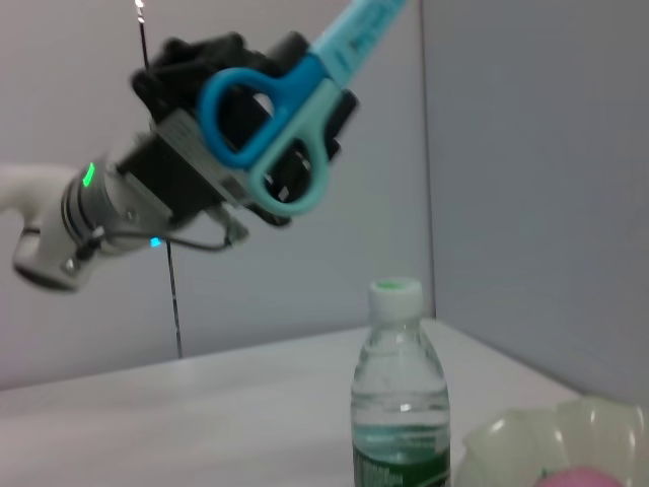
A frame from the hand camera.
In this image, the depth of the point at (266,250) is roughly 0.79 m.
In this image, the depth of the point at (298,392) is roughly 0.65 m.
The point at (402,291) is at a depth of 0.34 m.
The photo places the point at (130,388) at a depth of 0.68 m.
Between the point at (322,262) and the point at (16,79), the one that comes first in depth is the point at (16,79).
